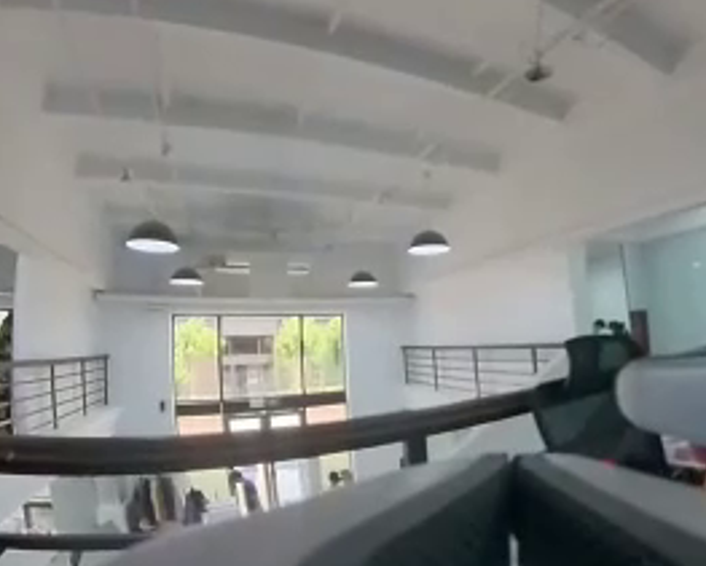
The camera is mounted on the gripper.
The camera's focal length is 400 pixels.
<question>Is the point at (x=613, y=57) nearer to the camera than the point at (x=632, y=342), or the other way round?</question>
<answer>The point at (x=632, y=342).</answer>
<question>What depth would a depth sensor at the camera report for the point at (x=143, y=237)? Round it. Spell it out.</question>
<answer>Thirteen feet.</answer>
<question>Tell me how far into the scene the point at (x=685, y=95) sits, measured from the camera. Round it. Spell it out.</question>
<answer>Eight feet.</answer>
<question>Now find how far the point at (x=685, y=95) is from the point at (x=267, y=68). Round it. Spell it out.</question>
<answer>Thirteen feet.</answer>
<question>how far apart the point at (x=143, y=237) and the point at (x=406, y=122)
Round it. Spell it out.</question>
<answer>Ten feet.</answer>
